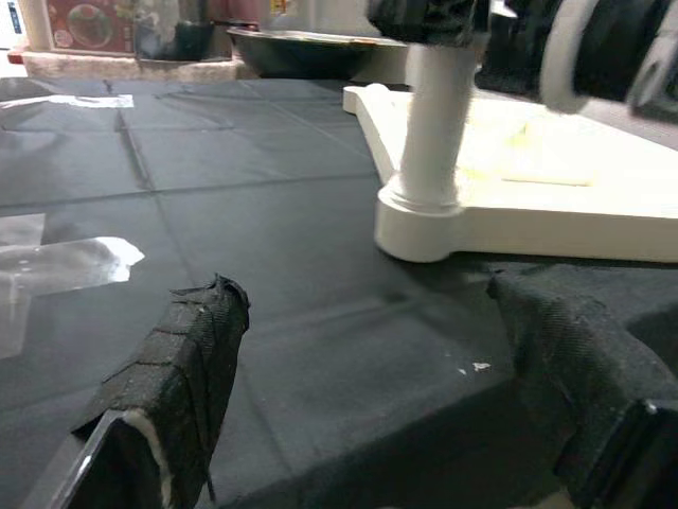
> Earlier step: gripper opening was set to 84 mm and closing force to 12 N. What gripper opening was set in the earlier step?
84 mm
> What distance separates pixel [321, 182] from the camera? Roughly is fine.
~41 cm
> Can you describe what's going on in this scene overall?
A gripper with two black, tape-wrapped fingers is open above a dark, creased covering. On the right is a cream-coloured flat piece with a rounded leg standing up at its corner, and another dark mechanical part is near the top of that leg. Clear tape lies on the left, and a dark bowl and other items sit at the back.
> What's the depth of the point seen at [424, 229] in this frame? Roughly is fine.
~26 cm
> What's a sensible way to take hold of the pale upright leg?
Close the fingers gently around its straight middle section, keeping clear of the wider base and the dark part near its top.
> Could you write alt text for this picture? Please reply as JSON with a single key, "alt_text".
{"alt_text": "Two black, fabric-wrapped gripper fingers over a dark creased surface, with a cream flat piece and upright leg on the right and a dark bowl in the background."}
